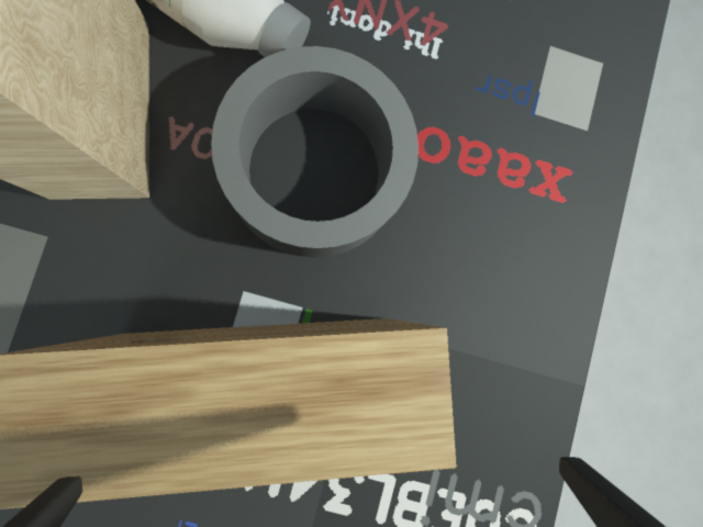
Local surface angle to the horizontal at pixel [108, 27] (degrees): 90
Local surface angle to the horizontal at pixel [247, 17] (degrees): 42
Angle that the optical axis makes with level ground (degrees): 83
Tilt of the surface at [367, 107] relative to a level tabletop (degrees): 90
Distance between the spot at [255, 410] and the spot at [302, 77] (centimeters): 16.9
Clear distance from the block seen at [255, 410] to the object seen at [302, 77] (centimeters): 3.8
